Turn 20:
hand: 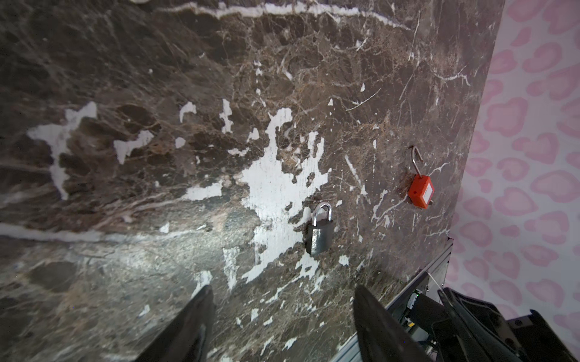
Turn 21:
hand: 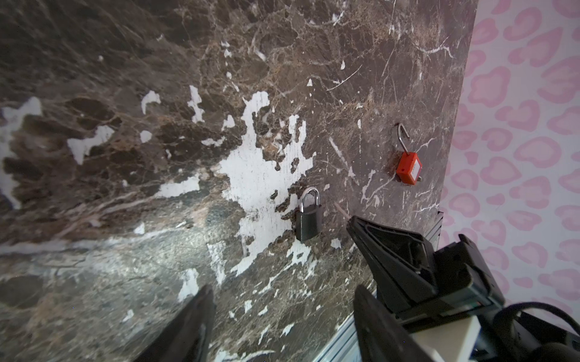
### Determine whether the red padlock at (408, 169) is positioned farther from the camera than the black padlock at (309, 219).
yes

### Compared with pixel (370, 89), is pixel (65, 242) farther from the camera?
no

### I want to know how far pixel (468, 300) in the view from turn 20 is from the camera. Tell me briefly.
Somewhere near 21.3 cm.

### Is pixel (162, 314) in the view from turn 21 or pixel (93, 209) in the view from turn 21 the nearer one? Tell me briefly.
Pixel (93, 209) in the view from turn 21 is the nearer one.

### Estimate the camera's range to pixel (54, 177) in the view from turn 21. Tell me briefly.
It's about 9.5 cm away.

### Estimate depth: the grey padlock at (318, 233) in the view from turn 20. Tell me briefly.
I'd say 20.5 cm.

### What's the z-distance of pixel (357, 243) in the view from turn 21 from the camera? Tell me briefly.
19.4 cm.

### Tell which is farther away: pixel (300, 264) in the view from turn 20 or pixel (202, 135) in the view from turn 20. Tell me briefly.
Pixel (300, 264) in the view from turn 20 is farther.

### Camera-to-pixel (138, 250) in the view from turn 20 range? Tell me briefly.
Roughly 12.2 cm from the viewpoint.

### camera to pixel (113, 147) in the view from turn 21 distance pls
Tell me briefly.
It's roughly 10.7 cm from the lens.

